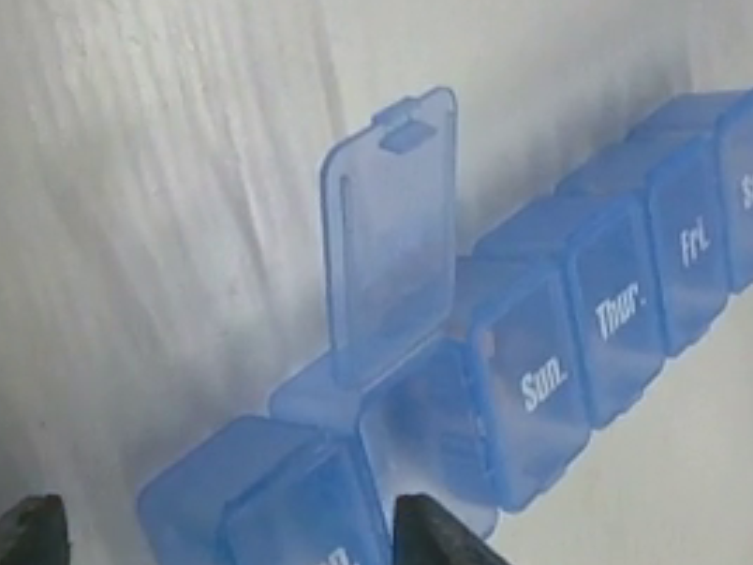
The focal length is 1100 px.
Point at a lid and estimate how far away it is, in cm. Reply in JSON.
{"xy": [389, 178], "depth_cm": 14.8}
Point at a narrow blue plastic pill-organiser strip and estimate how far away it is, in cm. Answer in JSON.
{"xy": [470, 375], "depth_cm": 17.5}
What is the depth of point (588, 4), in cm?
22.2
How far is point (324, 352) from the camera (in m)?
0.18
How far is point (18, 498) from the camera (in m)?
0.15
